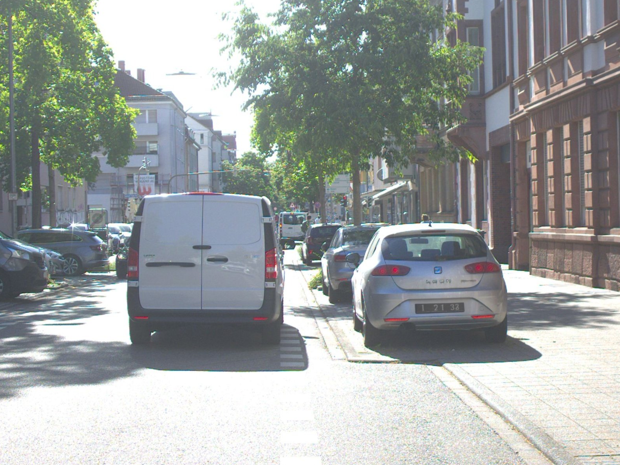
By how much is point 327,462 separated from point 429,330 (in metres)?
7.30

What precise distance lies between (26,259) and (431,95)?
10156 millimetres

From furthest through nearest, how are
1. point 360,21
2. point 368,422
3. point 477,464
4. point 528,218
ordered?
1. point 528,218
2. point 360,21
3. point 368,422
4. point 477,464

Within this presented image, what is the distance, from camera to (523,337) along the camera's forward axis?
16.9m

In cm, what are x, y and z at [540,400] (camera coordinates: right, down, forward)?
(192, 139, 1117)

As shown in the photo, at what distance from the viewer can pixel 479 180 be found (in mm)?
47249

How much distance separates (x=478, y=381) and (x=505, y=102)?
28292mm

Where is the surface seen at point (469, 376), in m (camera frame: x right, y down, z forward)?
(1.54, 1.38, 12.91)

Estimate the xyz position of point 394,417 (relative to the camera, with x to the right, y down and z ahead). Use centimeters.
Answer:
(66, 142, 1036)

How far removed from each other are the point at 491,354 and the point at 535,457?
6537 mm

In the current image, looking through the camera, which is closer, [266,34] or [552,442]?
[552,442]

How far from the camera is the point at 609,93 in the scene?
88.4 ft

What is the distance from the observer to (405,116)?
1115 inches

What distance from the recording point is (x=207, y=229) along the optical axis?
51.1 ft

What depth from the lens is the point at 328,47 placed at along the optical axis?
29664 mm

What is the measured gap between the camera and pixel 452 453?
8888mm

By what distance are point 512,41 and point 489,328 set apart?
80.3ft

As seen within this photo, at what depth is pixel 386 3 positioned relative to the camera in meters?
28.6

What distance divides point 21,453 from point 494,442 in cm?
317

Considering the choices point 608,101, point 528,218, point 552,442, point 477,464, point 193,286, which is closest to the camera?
point 477,464

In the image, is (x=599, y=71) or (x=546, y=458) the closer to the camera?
(x=546, y=458)

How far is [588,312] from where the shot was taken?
20.9 m
